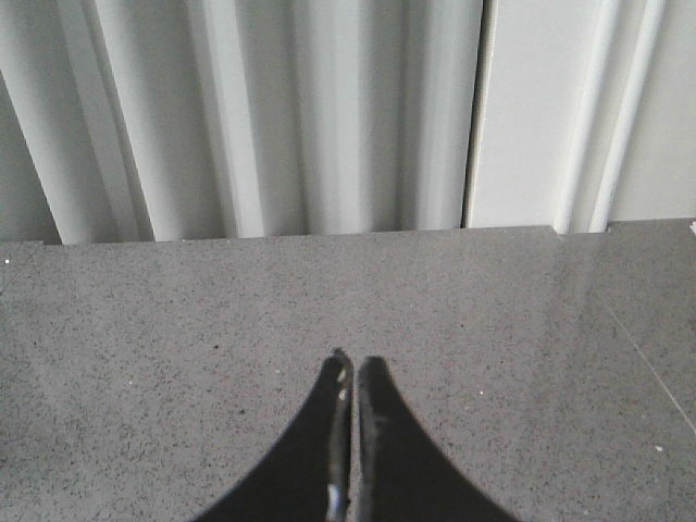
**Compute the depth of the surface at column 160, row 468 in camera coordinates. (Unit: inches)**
16.7

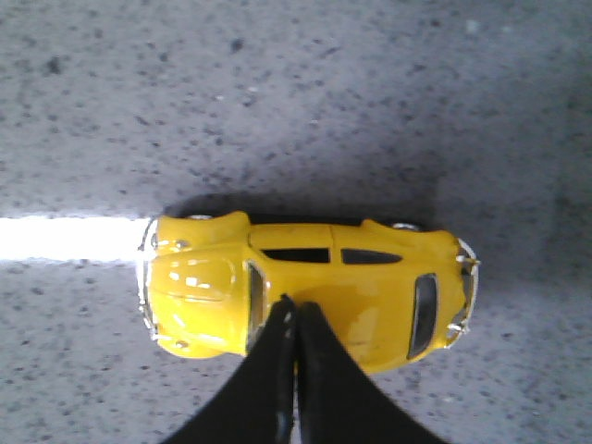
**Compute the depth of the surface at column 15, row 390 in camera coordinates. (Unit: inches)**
6.8

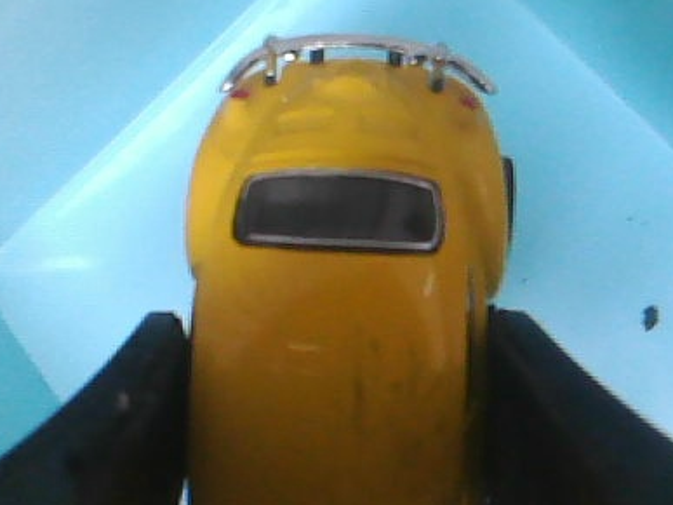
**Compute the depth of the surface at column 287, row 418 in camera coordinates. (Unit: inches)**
3.9

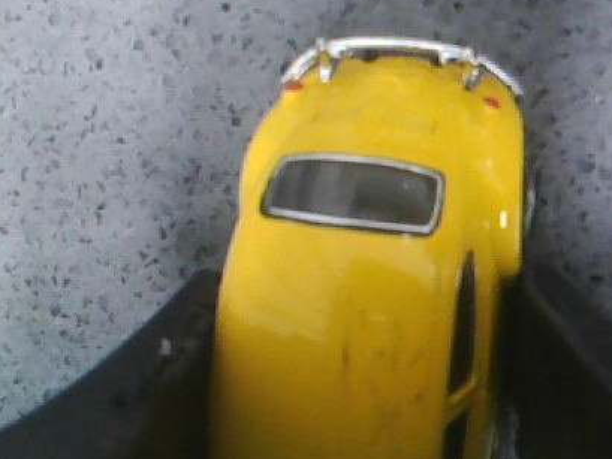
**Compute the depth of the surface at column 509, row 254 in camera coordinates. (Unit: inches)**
4.1

